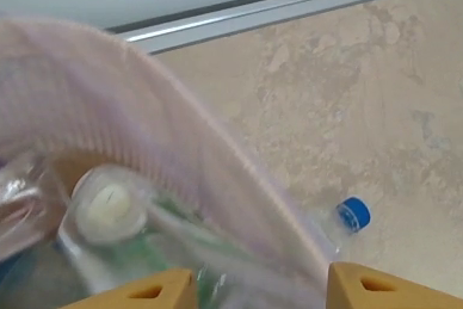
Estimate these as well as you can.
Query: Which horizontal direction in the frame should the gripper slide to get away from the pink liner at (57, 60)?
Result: right
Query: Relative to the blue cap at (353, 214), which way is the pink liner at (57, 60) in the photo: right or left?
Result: left
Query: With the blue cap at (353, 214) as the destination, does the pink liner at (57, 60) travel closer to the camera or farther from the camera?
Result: farther
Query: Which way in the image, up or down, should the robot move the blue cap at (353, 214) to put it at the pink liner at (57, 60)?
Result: up
